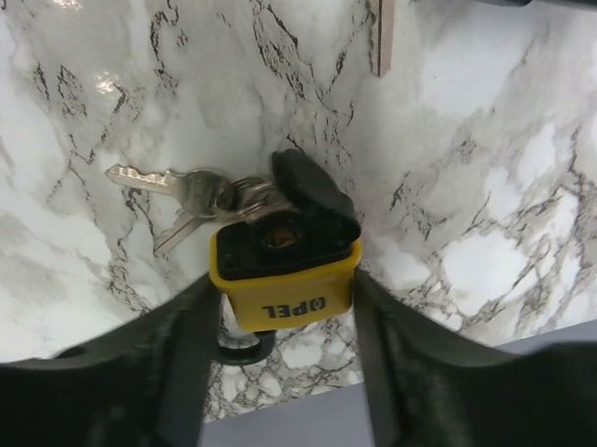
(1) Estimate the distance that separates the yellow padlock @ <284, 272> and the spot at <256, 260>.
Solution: Around 0.9 cm, point to point.
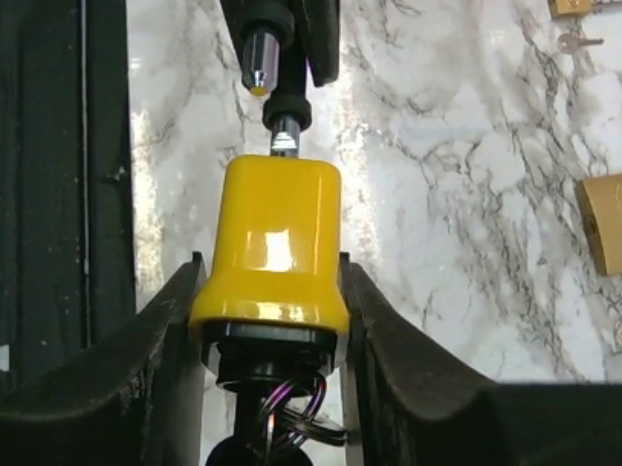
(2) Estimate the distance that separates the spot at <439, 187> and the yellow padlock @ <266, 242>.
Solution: Around 32.7 cm, point to point.
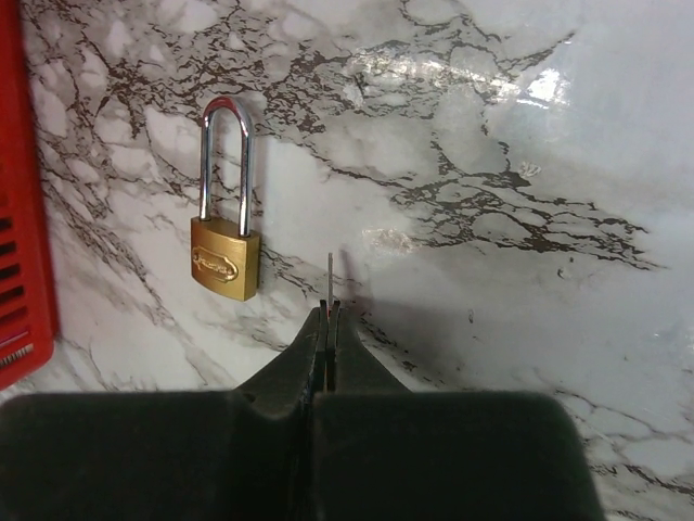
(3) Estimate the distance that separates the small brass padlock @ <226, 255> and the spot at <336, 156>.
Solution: Around 5.8 cm, point to point.
